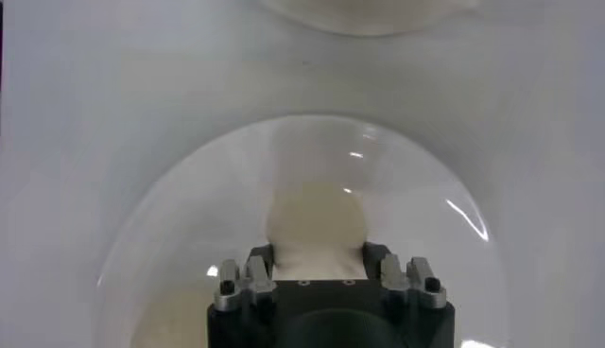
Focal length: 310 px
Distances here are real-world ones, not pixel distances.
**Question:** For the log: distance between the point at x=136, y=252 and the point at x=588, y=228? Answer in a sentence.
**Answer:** The distance from the point at x=136, y=252 to the point at x=588, y=228 is 38.5cm.

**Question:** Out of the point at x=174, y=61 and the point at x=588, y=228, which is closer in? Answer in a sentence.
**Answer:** Of the point at x=174, y=61 and the point at x=588, y=228, nearest the camera position is the point at x=174, y=61.

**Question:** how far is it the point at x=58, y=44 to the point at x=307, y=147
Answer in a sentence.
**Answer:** A straight line from the point at x=58, y=44 to the point at x=307, y=147 would be 20.0cm long.

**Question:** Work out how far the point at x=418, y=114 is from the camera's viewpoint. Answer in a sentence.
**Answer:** In camera coordinates, the point at x=418, y=114 has a depth of 26.4cm.

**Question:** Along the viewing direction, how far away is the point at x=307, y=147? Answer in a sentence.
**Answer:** The distance from the camera to the point at x=307, y=147 is 23.2cm.

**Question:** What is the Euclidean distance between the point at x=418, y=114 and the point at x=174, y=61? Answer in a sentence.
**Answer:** Between the point at x=418, y=114 and the point at x=174, y=61, the distance is 20.2cm.

